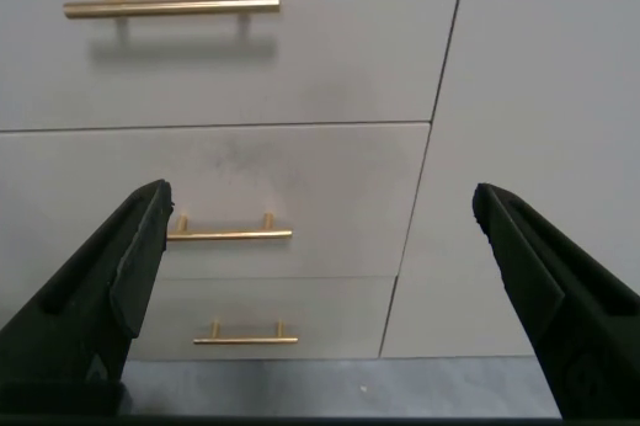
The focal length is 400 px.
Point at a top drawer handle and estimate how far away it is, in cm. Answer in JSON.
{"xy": [116, 8], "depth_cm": 25.5}
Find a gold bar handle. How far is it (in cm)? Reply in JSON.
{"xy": [214, 334], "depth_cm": 59.5}
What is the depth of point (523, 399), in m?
0.638
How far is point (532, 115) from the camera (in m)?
0.332
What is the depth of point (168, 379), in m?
0.700
